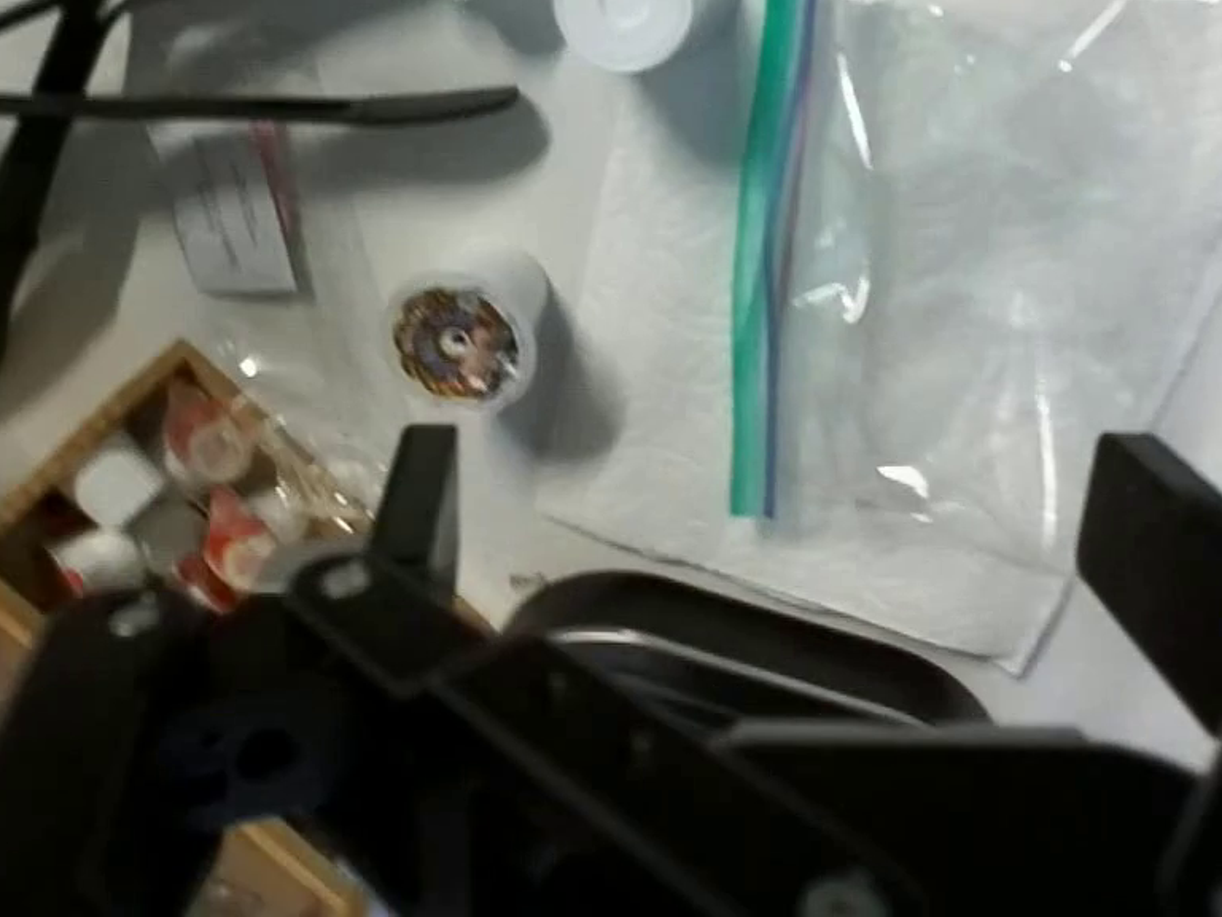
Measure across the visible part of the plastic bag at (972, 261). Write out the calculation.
True span ~ 13.9 cm
Edge pixels: (741, 238), (1219, 286)
Span in the image = sqrt((1219 - 741)**2 + (286 - 238)**2) = 480 px
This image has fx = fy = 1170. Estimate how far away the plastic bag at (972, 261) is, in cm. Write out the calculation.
Depth = focal length * true span / span in the image = 1170 * 13.9 / 480 = 33.9 cm
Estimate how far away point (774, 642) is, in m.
0.415
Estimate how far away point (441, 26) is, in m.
0.360
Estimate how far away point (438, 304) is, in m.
0.356
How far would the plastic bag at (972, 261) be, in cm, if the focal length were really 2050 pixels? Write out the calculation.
Depth = focal length * true span / span in the image = 2050 * 13.9 / 480 = 59.4 cm
